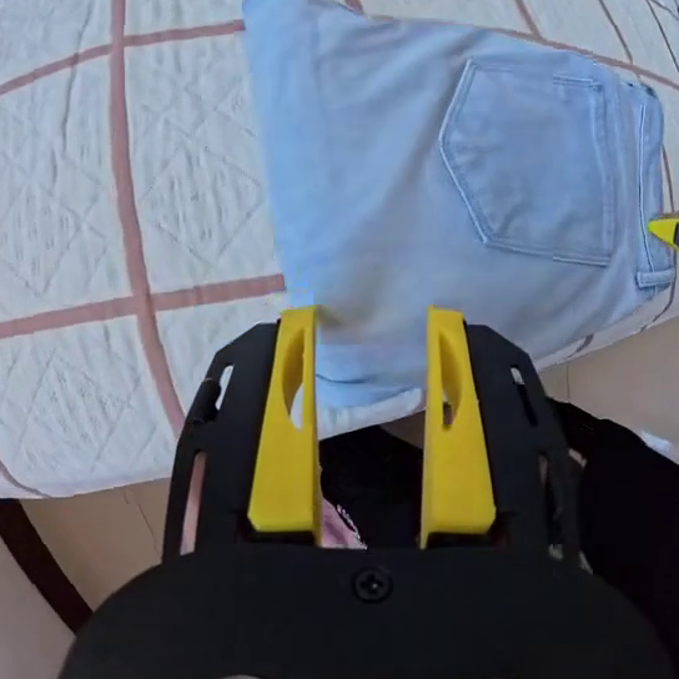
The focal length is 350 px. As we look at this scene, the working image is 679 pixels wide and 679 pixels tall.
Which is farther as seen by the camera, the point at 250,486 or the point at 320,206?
the point at 320,206

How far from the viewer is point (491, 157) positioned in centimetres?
19.4

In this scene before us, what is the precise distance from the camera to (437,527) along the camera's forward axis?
0.063 m

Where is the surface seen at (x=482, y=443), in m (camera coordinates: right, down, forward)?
(0.033, 0.025, 0.076)

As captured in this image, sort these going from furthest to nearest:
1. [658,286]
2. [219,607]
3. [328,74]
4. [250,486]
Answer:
[658,286], [328,74], [250,486], [219,607]

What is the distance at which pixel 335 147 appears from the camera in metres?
0.186

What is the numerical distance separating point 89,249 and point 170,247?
0.191 feet

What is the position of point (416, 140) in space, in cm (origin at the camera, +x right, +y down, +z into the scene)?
(4.5, -11.8, 18.5)

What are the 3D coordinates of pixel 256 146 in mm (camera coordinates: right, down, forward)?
(-55, -124, 204)

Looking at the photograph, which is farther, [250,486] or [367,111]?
[367,111]

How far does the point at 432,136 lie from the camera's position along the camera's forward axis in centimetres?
18.6

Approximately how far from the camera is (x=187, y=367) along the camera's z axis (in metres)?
0.221

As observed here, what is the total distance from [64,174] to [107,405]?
0.163 meters

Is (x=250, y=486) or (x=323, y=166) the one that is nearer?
(x=250, y=486)

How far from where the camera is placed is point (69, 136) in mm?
176

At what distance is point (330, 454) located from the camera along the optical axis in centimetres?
57.6

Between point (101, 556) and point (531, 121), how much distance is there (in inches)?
53.44

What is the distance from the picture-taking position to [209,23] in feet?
0.599

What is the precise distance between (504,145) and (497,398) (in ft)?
0.631

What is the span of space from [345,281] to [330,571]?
0.166 meters

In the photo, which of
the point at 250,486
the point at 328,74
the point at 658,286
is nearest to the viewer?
the point at 250,486

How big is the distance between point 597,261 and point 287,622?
28.7cm

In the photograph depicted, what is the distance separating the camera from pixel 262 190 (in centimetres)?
21.0
